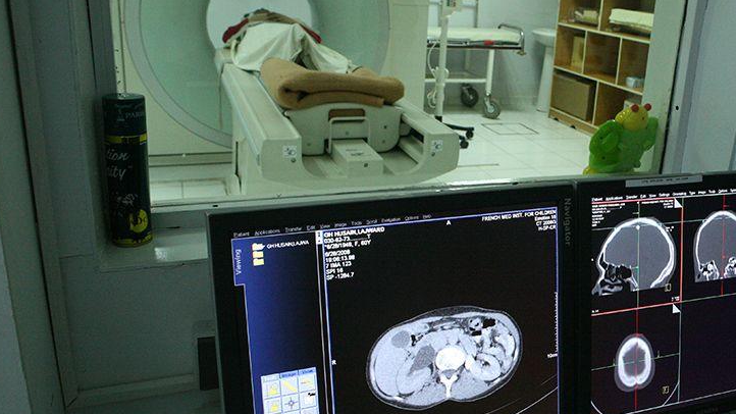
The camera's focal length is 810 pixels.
[request] Tell which is farther away: the computer monitor at [392, 308] or the spray can at [126, 168].
[reply] spray can
[request] does the second computer monitor at [694, 292] exceed 19 inches in distance from the camera
[reply] Yes
[request] How far are the second computer monitor at [694, 292] and the spray can at [126, 168] from each other in inches?
[reply] 32.3
[request] Estimate depth: pixel [501, 209]. Give it in inches.
[reply] 39.3
[request] What's the distance from my viewpoint to pixel [569, 226] in inches?
[reply] 40.7
[request] Estimate the camera's range to pixel [118, 307]. Give it in inches.
[reply] 44.5
[request] If I'm looking through this camera, how far away is pixel [734, 234] in inches?
[reply] 44.4
